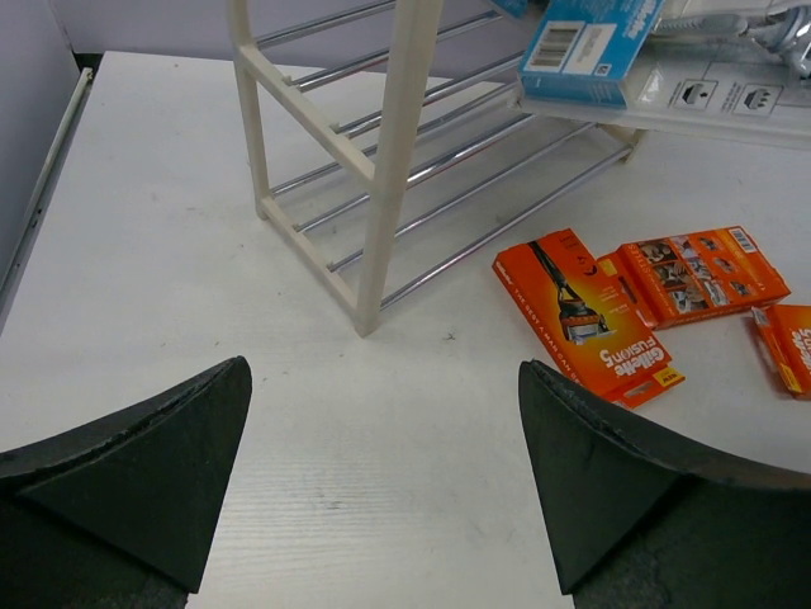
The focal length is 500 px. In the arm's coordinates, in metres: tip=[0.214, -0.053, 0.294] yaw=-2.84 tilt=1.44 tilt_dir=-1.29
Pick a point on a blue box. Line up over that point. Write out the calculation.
Blue box: at (577, 52)
Where the gripper would land: (346, 521)
Error right in the image ≈ 0.104 m
Error up in the image ≈ 0.209 m
Image right, in the arm's axes = (cos(yaw), sin(yaw)) = (cos(-2.84), sin(-2.84)) = (-0.955, -0.297)
Image up, in the arm's axes = (-sin(yaw), cos(yaw)) = (0.297, -0.955)
Move = error right × image right + error up × image up = 0.104 × (-0.955, -0.297) + 0.209 × (0.297, -0.955) = (-0.037, -0.230) m
Target = tip + move = (0.214, -0.053) + (-0.037, -0.230) = (0.177, -0.283) m
Distance to move = √((-0.037)² + (-0.230)²) = 0.233 m
Lined up before the move (within 0.02 m)? 0.233 ≥ 0.02, so no
